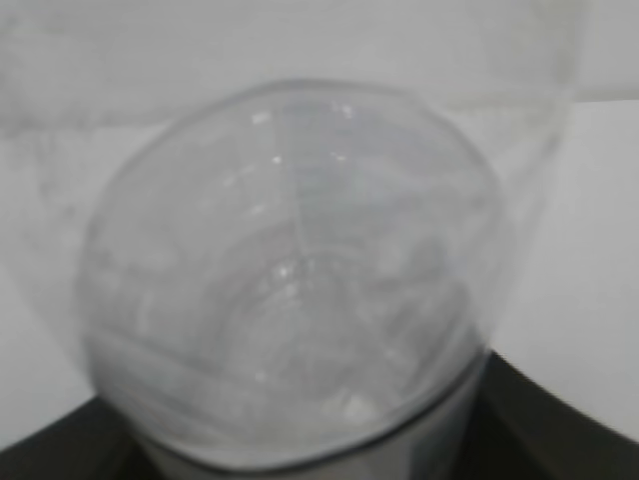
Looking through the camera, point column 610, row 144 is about 29.8 cm away.
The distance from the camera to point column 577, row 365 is 19.0 cm.
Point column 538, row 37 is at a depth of 32.4 cm.
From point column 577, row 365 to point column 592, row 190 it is 11.7 cm.
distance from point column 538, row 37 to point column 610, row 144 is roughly 8.5 cm
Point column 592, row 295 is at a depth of 21.5 cm.
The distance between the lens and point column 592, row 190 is 26.8 cm.
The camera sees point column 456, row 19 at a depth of 31.9 cm.
